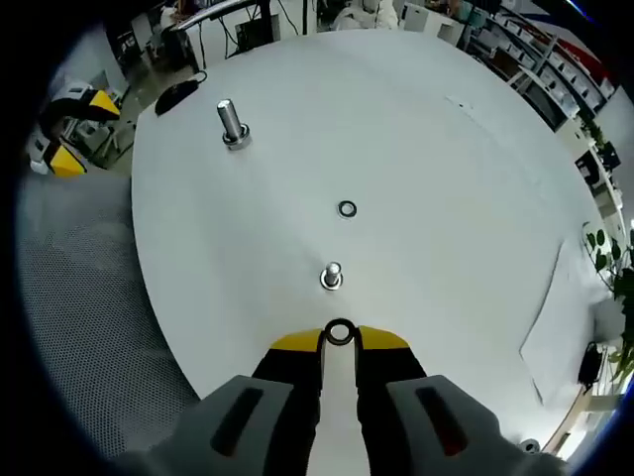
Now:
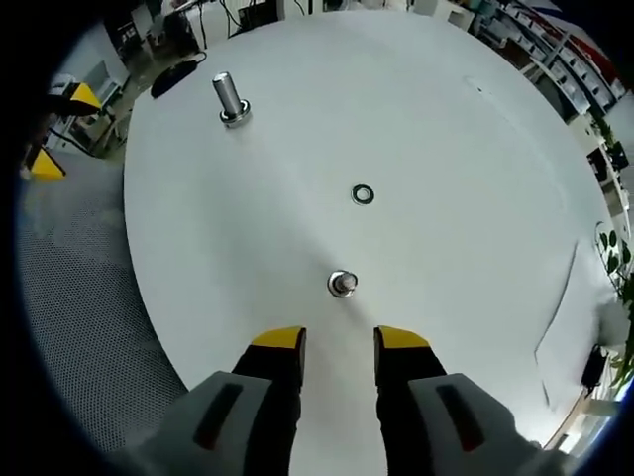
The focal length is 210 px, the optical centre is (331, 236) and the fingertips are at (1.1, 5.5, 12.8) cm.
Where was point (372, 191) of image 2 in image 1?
[355, 206]
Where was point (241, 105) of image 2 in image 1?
[241, 129]
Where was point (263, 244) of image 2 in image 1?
[262, 251]
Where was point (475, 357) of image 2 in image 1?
[460, 356]
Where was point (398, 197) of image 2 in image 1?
[380, 209]
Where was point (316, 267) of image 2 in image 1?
[308, 268]
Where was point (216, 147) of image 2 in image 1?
[218, 166]
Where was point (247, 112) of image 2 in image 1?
[247, 135]
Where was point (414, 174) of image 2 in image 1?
[395, 188]
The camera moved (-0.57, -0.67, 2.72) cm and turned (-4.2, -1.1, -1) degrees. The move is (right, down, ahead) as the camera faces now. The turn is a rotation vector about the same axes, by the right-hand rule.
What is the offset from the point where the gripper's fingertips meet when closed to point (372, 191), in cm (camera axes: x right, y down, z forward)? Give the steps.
Match in image 1: (355, 206)
Lens distortion: too large to triangulate
Depth by eye ≈ 17.8 cm
Right of the camera ≈ 3.6 cm
Down from the camera ≈ -3.9 cm
From the fingertips = (right, down, depth) - fingertips = (3.6, -3.9, 17.8) - (1.1, 5.5, 12.8) = (2.5, -9.4, 5.0) cm
Would closing now pinch that exact spot? no
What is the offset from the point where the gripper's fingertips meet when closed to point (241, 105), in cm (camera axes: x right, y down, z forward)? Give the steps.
Match in image 1: (241, 129)
Lens distortion: too large to triangulate
Depth by eye ≈ 18.3 cm
Right of the camera ≈ -10.0 cm
Down from the camera ≈ -14.5 cm
From the fingertips = (right, down, depth) - fingertips = (-10.0, -14.5, 18.3) - (1.1, 5.5, 12.8) = (-11.1, -20.0, 5.5) cm
Would closing now pinch that exact spot? no
